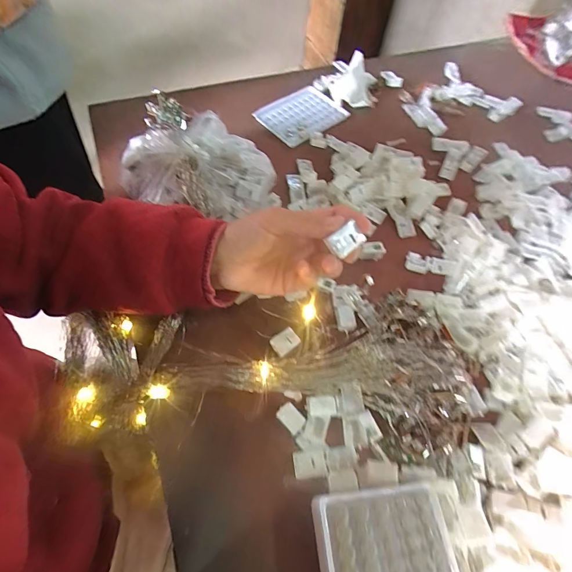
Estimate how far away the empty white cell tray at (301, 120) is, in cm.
53.1
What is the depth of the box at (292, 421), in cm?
30.5
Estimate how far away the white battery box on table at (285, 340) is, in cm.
33.7
